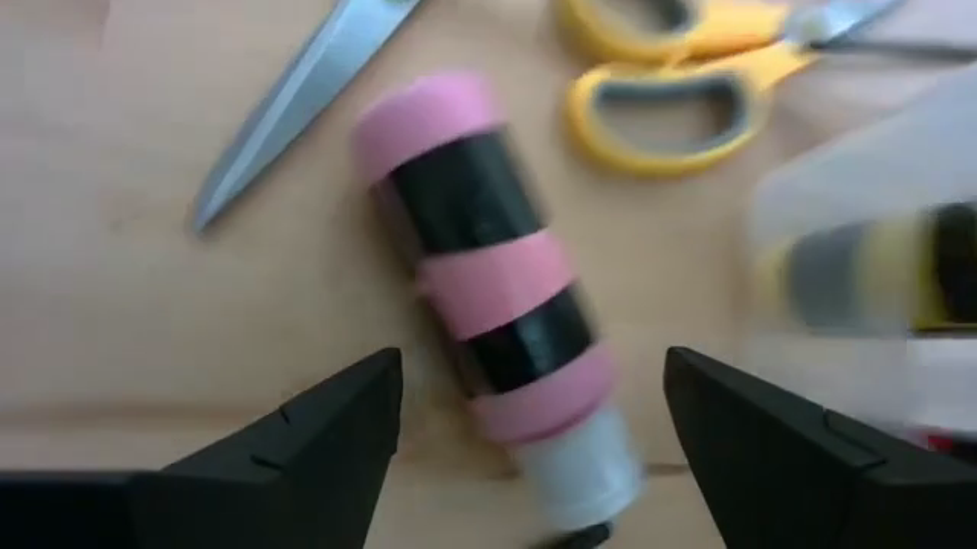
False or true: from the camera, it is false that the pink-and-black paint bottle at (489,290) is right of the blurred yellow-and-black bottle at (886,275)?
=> true
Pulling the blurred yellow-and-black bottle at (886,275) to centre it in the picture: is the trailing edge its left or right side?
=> right
